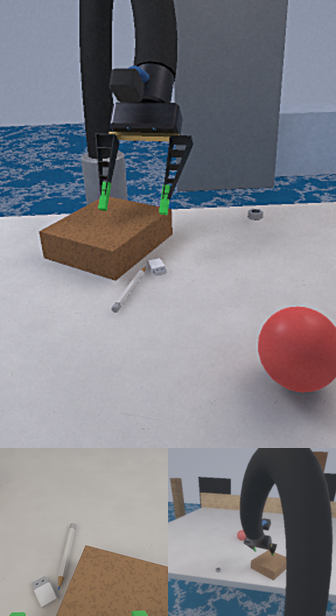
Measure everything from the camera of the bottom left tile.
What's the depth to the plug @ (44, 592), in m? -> about 0.186m
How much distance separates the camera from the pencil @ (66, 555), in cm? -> about 21.2cm
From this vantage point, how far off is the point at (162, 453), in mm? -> about 356mm
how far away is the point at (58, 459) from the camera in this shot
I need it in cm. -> about 34.8cm
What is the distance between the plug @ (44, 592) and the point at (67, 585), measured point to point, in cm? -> about 2.3cm
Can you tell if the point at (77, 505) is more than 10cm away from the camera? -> yep
